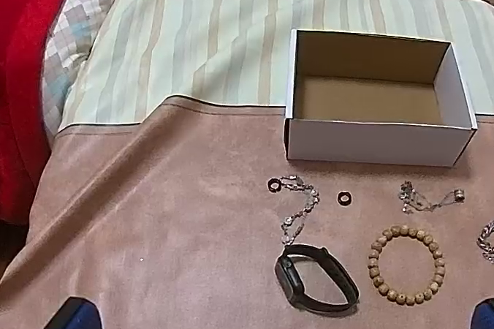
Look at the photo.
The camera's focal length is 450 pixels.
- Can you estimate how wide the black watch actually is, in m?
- 0.074 meters
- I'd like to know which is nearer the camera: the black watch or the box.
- the black watch
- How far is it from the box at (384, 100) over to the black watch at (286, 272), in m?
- 0.230 meters
